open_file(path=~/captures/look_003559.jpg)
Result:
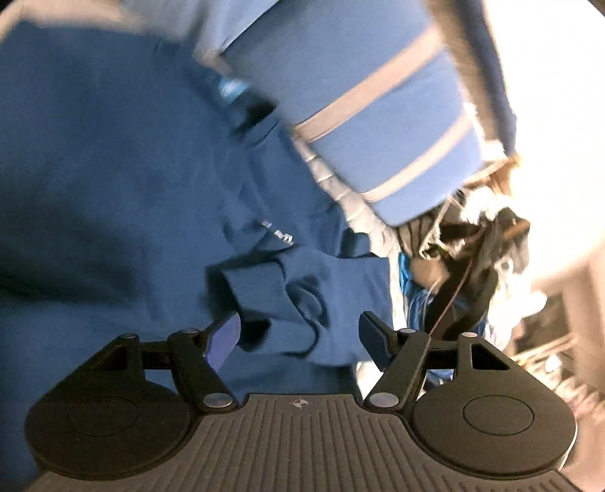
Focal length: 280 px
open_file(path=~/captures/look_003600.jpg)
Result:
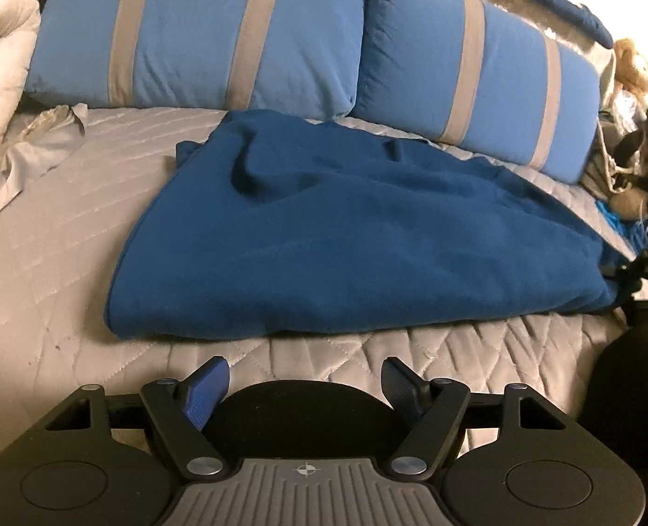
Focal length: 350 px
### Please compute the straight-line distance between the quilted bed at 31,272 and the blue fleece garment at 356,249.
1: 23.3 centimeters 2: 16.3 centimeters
1

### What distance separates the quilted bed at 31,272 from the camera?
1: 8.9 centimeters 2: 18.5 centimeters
2

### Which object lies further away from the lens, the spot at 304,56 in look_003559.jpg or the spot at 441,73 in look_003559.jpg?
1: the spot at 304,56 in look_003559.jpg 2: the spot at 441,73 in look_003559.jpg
2

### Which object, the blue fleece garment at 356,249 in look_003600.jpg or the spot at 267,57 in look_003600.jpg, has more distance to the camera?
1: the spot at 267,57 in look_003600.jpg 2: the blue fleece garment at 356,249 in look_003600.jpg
1

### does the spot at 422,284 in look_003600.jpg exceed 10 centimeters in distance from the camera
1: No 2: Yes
2

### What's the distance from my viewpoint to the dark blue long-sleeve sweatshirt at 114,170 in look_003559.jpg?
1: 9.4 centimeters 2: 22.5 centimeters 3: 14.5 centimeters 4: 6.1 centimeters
3

